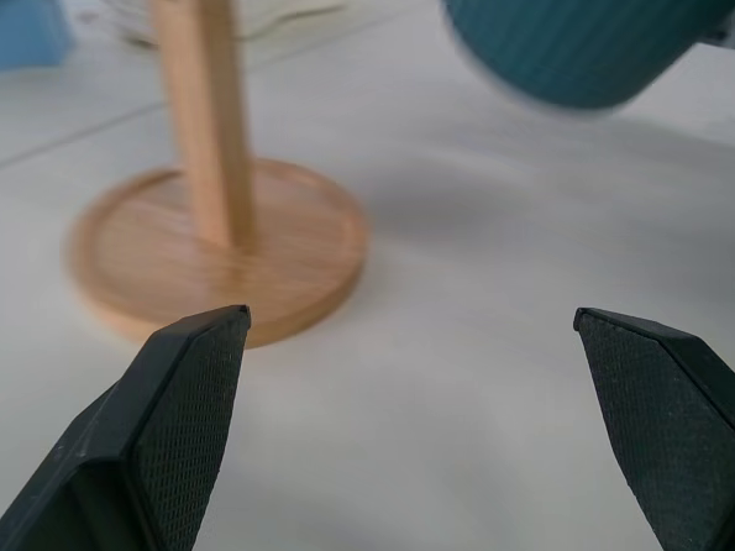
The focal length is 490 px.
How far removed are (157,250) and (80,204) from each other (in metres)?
0.068

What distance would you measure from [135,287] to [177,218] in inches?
1.76

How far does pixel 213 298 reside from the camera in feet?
0.618

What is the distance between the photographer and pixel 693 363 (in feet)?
0.228

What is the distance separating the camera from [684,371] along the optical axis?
68 mm

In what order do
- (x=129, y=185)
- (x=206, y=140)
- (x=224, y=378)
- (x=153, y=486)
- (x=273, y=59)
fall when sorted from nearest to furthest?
(x=153, y=486) < (x=224, y=378) < (x=206, y=140) < (x=129, y=185) < (x=273, y=59)

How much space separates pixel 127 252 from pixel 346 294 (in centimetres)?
9.3

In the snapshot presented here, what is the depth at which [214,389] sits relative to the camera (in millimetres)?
82

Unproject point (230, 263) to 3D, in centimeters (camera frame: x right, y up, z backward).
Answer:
(-5.7, 0.5, -20.3)

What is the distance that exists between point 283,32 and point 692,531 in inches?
19.12

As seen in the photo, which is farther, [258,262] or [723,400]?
[258,262]

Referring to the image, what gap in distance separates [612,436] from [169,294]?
0.158 metres

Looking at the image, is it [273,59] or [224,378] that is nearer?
[224,378]

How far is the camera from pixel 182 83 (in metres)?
0.167

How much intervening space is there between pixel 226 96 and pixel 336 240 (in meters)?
0.075

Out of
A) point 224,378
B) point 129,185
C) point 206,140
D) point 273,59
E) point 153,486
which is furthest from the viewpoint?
point 273,59

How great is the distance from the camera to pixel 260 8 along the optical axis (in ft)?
1.421

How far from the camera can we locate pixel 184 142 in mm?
184

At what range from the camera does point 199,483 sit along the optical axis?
74 mm

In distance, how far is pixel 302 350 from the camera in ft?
0.606

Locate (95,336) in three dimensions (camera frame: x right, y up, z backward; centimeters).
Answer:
(-10.2, -2.3, -18.3)

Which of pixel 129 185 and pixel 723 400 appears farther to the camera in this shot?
pixel 129 185

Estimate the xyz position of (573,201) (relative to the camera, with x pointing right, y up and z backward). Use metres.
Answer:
(0.117, 0.042, -0.274)
